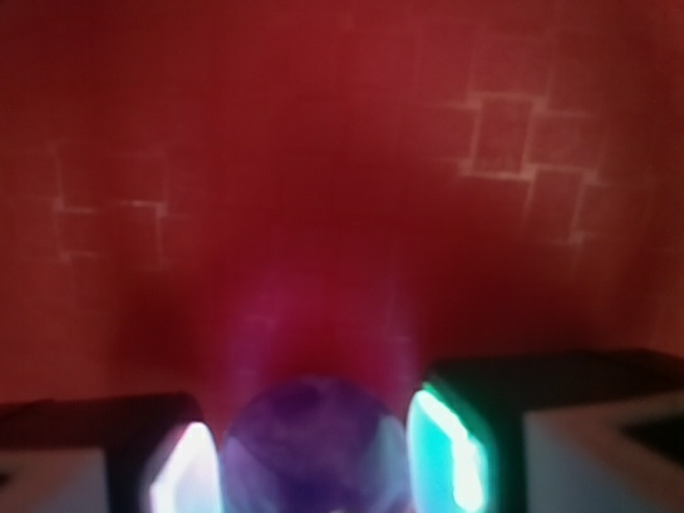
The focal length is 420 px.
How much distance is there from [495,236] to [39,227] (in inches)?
2.76

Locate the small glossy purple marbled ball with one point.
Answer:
(314,486)

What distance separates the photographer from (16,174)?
0.191 ft

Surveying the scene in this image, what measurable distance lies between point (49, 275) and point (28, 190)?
0.01 meters

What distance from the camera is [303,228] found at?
61 millimetres

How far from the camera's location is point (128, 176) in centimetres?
5.9

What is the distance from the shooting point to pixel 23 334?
0.07 m

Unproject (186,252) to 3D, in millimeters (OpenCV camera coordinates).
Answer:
(-24, -1, 62)

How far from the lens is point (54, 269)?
0.06 m

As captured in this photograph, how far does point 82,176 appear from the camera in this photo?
0.06 metres

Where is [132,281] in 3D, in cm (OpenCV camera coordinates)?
(-3.3, 0.4, 6.3)

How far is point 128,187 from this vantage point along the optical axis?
0.06 m

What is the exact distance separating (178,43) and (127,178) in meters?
0.02

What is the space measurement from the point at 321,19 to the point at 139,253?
0.04 m

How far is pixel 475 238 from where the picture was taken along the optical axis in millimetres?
62
